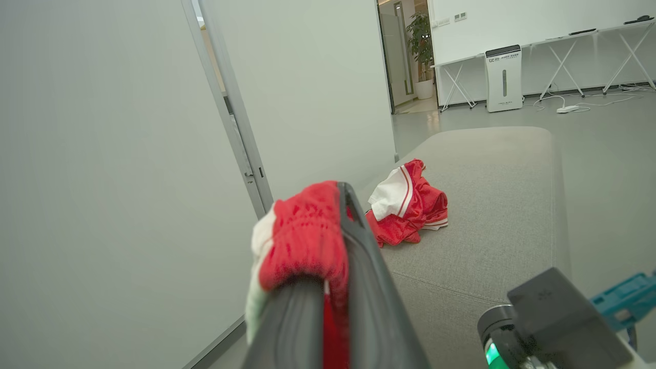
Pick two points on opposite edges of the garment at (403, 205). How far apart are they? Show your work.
True size ≈ 14.2 cm
Endpoints: (387, 177), (418, 230)
Apparent size = √((418 - 387)² + (230 - 177)²) = 61 px
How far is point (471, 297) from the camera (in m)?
0.40
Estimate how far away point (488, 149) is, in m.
0.88
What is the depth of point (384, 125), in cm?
143.5
